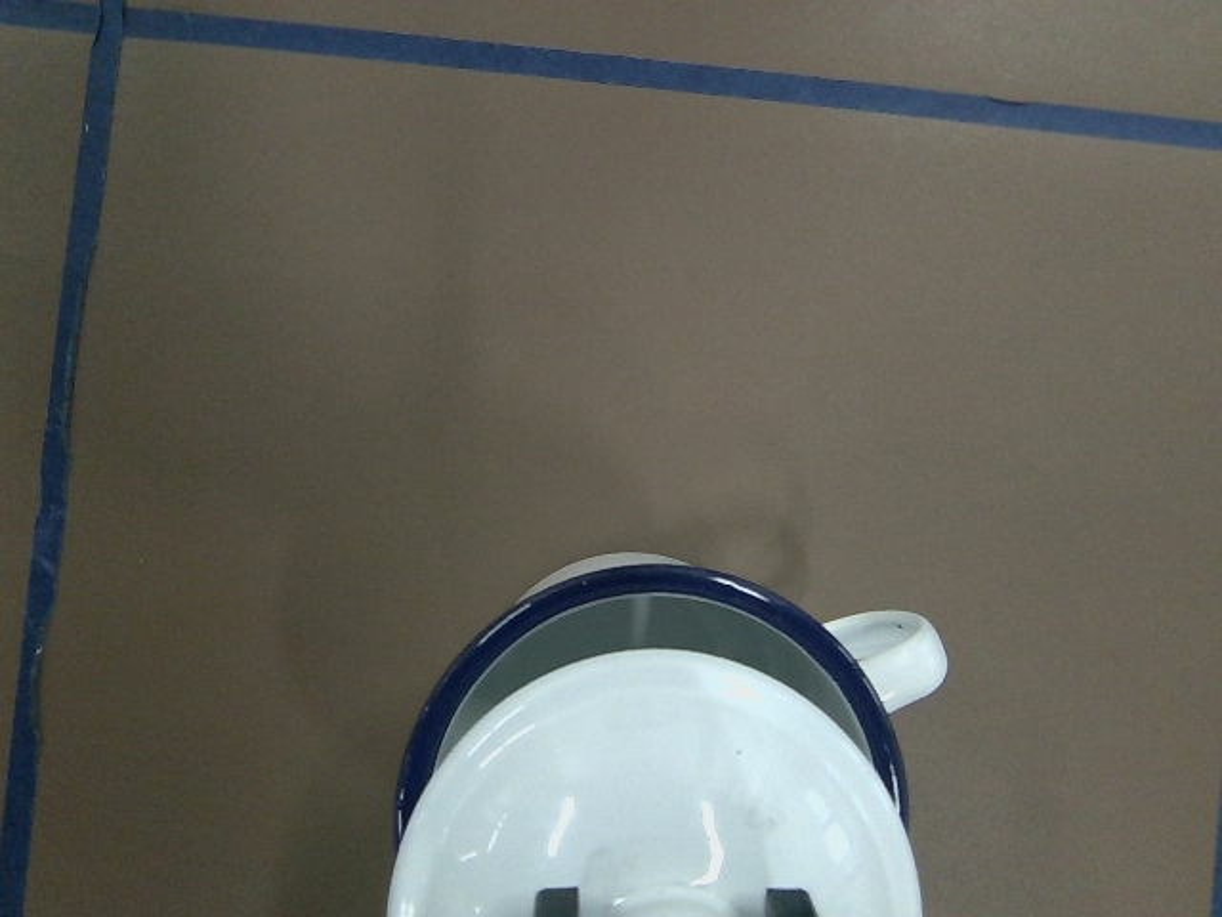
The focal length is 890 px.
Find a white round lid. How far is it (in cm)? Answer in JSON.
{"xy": [650, 784], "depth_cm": 16.2}
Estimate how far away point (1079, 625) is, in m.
0.30
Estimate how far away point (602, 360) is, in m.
0.29
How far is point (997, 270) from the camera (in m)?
0.30
